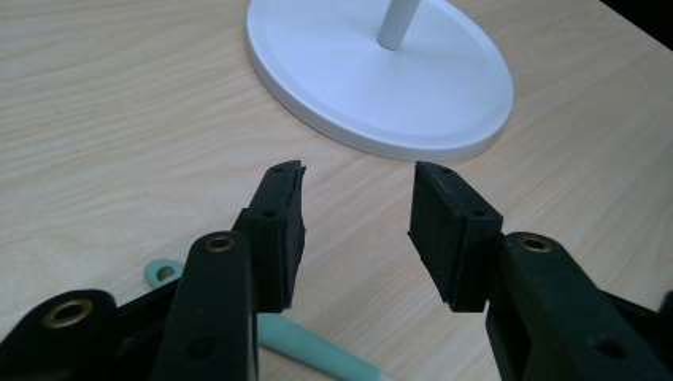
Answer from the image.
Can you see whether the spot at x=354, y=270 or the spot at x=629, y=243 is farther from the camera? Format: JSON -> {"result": "spot at x=629, y=243"}
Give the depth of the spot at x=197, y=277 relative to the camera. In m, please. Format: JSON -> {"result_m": 0.064}
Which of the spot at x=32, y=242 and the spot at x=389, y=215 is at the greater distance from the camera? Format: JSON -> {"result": "spot at x=389, y=215"}
